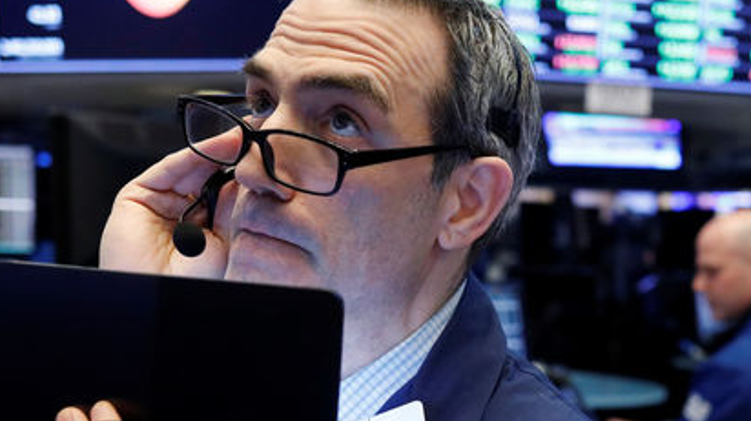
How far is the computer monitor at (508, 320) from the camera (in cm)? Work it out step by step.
Edges: (495, 282), (524, 357)
Real size ≈ 25.0 cm
Size in pixels = √((524 - 495)² + (357 - 282)²) = 80 px
Focal length ≈ 1090 px
Depth = focal length × real size / size in pixels = 1090 × 25.0 / 80 = 340.6 cm
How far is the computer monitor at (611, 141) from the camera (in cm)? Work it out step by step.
Edges: (543, 138), (681, 143)
Real size ≈ 39.2 cm
Size in pixels = √((681 - 543)² + (143 - 138)²) = 138 px
Depth = focal length × real size / size in pixels = 1090 × 39.2 / 138 = 309.6 cm
